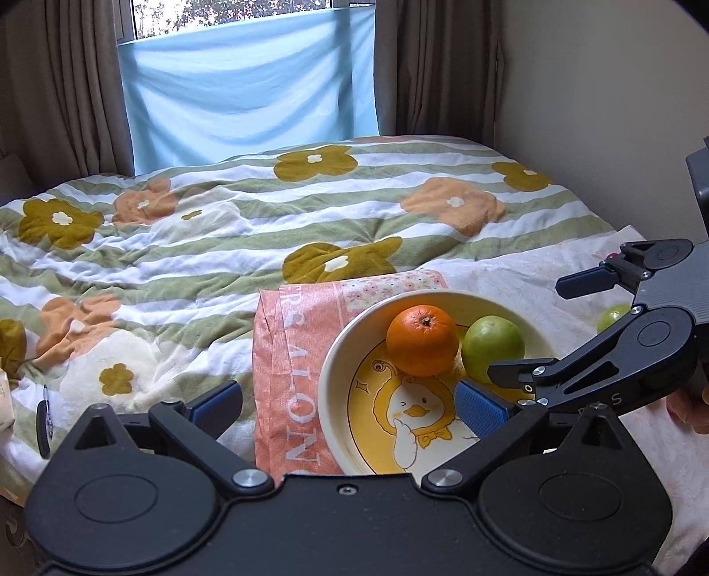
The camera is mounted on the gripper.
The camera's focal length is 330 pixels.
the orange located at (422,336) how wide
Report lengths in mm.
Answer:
About 55mm across.
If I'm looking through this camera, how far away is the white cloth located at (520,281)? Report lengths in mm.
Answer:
Somewhere near 338mm.
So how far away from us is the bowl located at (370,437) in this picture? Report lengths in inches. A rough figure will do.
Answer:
Estimated at 9in.
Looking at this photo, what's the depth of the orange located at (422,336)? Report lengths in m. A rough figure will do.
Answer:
The camera is 0.24m from the orange located at (422,336).
